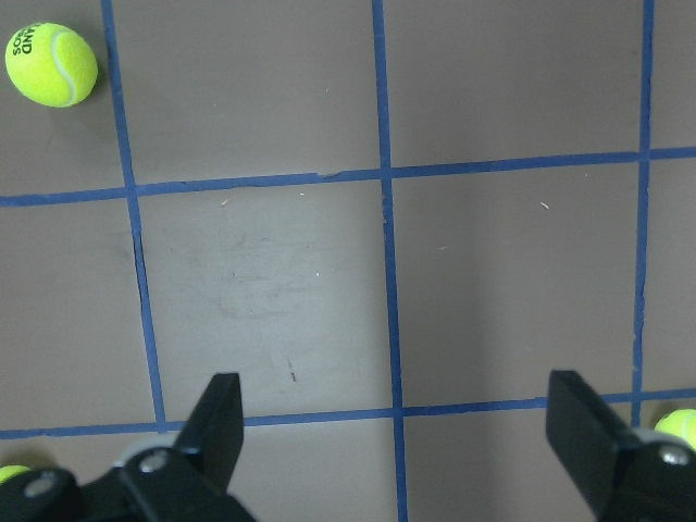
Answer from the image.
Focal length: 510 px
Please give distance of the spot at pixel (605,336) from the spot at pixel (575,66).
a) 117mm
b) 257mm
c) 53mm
b
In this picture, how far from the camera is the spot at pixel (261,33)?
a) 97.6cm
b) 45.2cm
b
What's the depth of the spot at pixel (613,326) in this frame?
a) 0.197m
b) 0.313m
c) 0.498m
c
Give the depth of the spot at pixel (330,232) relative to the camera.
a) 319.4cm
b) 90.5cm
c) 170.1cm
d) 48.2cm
d
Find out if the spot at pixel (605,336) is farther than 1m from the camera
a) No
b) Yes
a
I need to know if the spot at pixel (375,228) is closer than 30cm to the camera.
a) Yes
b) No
b
